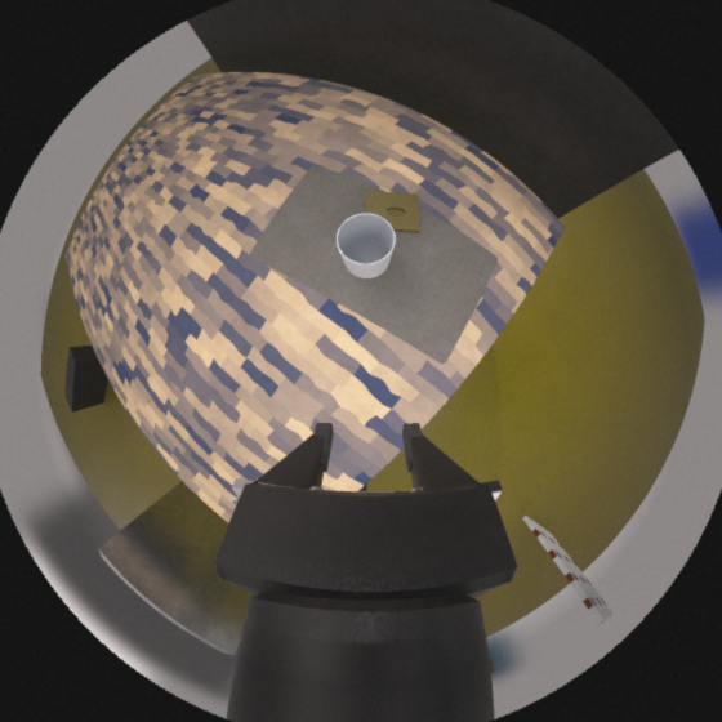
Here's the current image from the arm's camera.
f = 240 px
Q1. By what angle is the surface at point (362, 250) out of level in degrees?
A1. 0°.

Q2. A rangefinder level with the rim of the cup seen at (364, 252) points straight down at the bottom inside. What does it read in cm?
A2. 7.6 cm.

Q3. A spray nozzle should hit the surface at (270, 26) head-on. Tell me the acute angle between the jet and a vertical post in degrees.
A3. 90°.

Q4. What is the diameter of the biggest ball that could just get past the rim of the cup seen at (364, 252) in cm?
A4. 7.5 cm.

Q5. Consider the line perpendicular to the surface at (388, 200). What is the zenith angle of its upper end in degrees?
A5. 1°.

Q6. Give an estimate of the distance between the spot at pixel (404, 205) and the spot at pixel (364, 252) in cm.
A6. 11.4 cm.

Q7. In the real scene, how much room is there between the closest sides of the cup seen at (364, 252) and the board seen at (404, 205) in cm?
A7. 1.2 cm.

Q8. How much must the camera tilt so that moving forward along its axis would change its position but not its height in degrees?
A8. 84°.

